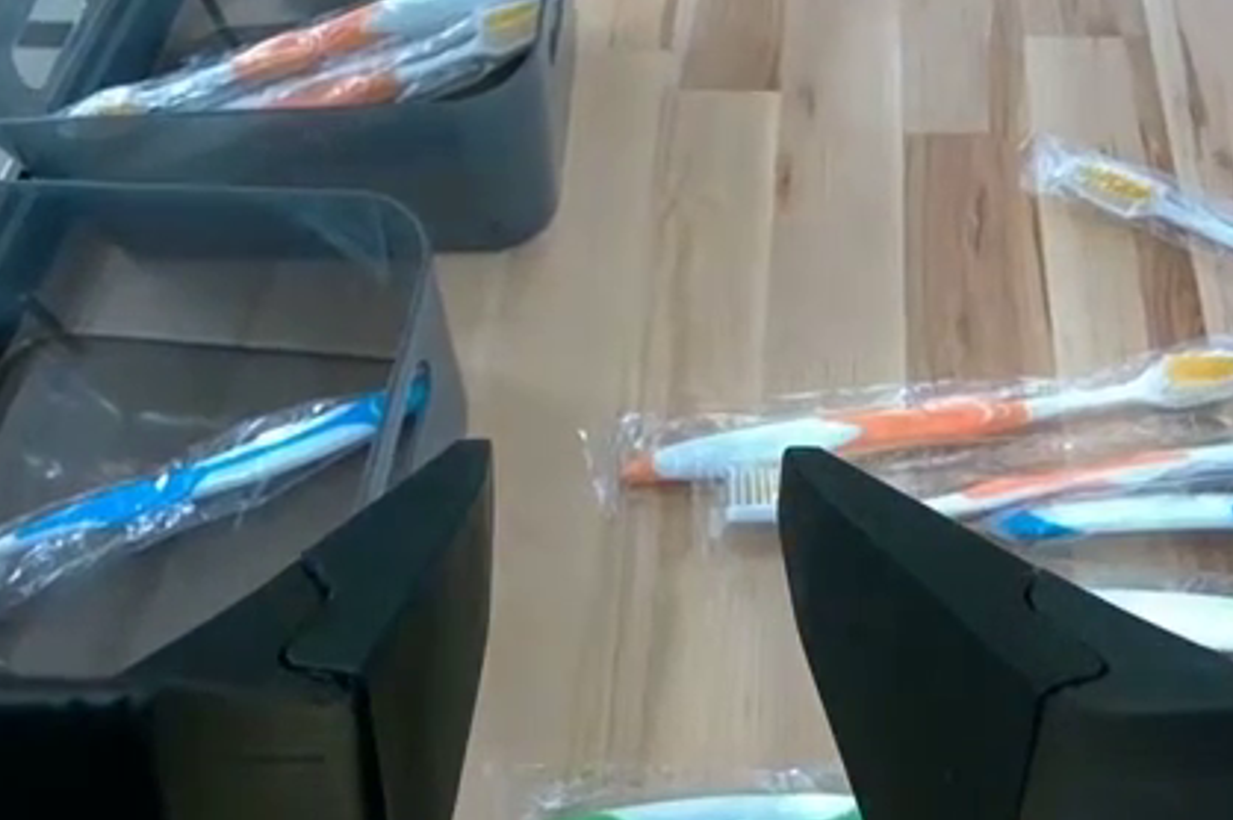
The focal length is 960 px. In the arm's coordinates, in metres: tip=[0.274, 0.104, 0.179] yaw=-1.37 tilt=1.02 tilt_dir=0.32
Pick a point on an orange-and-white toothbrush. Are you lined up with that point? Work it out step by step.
Orange-and-white toothbrush: pixel (1199, 376)
Going straight down, the gripper lands at: (730, 808)
Error right in the picture ≈ 0.145 m
Error up in the picture ≈ 0.105 m
Picture right, in the arm's axes = (cos(yaw), sin(yaw)) = (cos(-1.37), sin(-1.37)) = (0.199, -0.980)
Picture up, in the arm's axes = (-sin(yaw), cos(yaw)) = (0.980, 0.199)
Move = error right × picture right + error up × picture up = 0.145 × (0.199, -0.980) + 0.105 × (0.980, 0.199) = (0.132, -0.121) m
New position = tip + move = (0.274, 0.104) + (0.132, -0.121) = (0.406, -0.017) m
Length of the move = √(0.132² + (-0.121)²) = 0.179 m
Lined up (within 0.02 m)? 0.179 ≥ 0.02, so no
